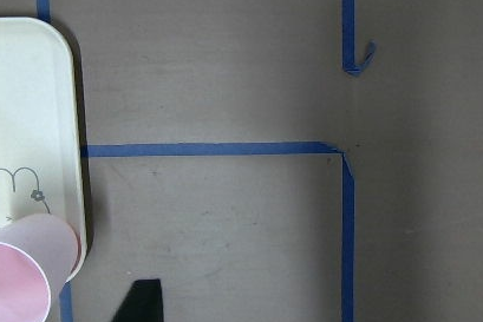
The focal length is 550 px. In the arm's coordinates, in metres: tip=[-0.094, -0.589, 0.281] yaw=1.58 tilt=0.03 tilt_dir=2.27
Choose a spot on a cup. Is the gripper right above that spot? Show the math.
Cup: pixel (1, 282)
Going straight down, the gripper lands at: (302, 130)
Error right in the picture ≈ -0.239 m
Error up in the picture ≈ -0.112 m
Picture right, in the arm's axes = (cos(yaw), sin(yaw)) = (cos(1.58), sin(1.58)) = (-0.009, 1.000)
Picture up, in the arm's axes = (-sin(yaw), cos(yaw)) = (-1.000, -0.009)
Move = error right · picture right + error up · picture up = -0.239 · (-0.009, 1.000) + (-0.112) · (-1.000, -0.009) = (0.114, -0.238) m
Goal = tip + move = (-0.094, -0.589) + (0.114, -0.238) = (0.020, -0.827) m
Length of the move = √(0.114² + (-0.238)²) = 0.264 m
Lined up (within 0.02 m)? 0.264 ≥ 0.02, so no
